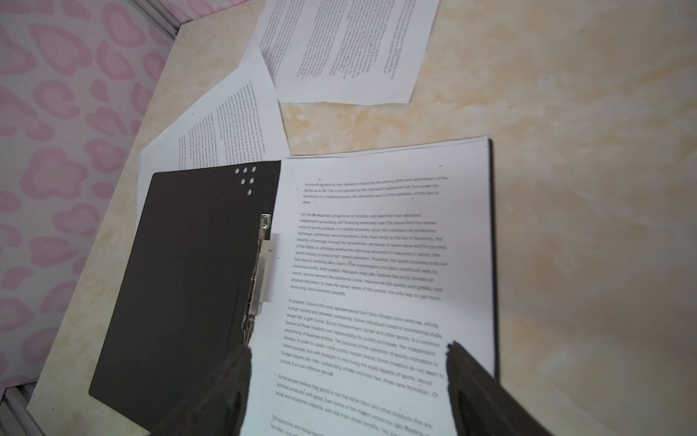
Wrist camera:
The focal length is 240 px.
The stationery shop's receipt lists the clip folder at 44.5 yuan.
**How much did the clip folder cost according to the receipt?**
44.5 yuan

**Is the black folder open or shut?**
Open

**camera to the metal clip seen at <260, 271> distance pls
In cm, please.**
It's 25 cm away.

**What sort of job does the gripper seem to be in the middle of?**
Handling or organizing printed papers

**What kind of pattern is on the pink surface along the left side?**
Darker pink heart-like shapes

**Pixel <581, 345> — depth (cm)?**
Close to 16 cm.

